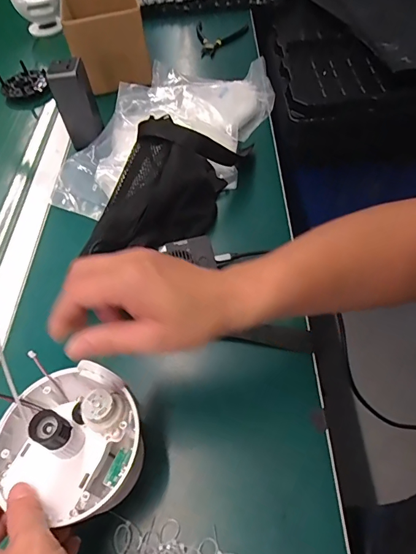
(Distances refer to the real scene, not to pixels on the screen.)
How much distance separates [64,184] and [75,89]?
134 millimetres

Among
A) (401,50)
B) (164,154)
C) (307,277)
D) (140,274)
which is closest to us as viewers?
(140,274)

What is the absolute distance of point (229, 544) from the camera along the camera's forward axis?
0.331m

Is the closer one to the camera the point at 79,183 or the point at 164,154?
the point at 164,154

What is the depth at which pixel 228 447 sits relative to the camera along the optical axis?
15.30 inches

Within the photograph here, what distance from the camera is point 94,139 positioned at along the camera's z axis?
65.1cm

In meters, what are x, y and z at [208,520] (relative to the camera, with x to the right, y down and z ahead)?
(0.000, 0.207, 0.344)

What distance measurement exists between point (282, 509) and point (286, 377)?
12.2 cm

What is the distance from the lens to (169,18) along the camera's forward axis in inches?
34.95

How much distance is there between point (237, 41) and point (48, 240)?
559mm

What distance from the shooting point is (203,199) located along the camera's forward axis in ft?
1.768

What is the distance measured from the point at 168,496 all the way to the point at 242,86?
0.623 m

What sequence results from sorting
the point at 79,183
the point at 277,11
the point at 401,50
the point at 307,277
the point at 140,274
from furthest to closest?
the point at 277,11 → the point at 401,50 → the point at 79,183 → the point at 307,277 → the point at 140,274

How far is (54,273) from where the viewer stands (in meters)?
0.516

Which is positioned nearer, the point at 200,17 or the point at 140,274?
the point at 140,274

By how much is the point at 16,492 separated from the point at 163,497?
0.409 feet

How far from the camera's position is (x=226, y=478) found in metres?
0.366

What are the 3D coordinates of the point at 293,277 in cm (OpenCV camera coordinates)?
(6.6, 0.0, 31.4)

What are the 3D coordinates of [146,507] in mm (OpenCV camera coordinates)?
(-54, 202, 353)

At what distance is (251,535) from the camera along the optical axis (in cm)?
33.4

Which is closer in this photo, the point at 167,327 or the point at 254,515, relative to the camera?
the point at 167,327

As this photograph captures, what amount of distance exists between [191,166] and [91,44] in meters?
0.314

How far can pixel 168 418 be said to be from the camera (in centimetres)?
41.0
